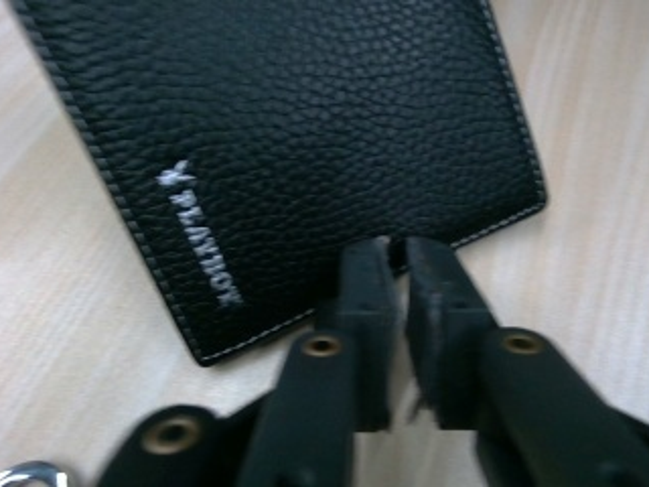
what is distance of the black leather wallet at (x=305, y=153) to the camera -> Around 9.3cm.
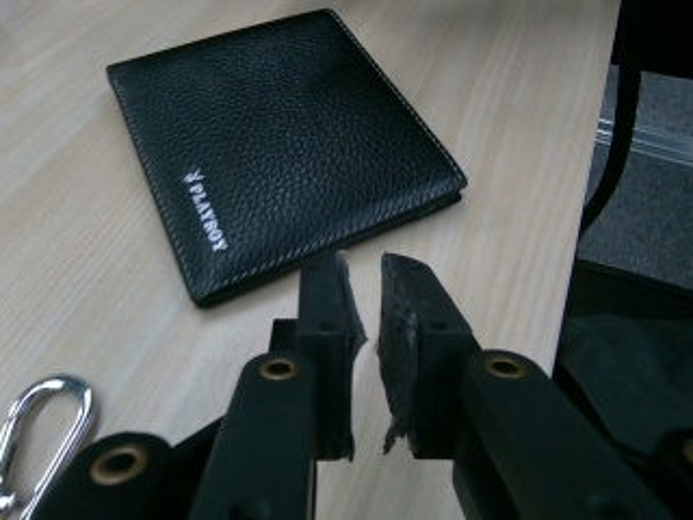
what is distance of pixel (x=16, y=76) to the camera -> Around 20.1cm.
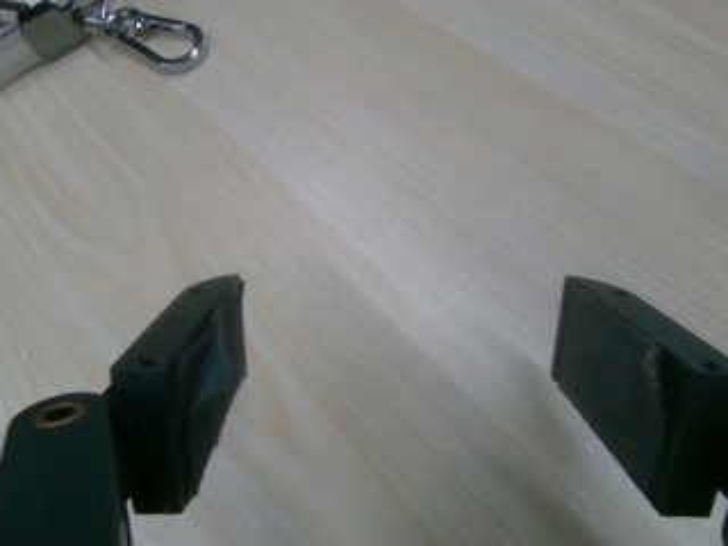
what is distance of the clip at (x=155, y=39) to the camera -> Around 19.2cm.
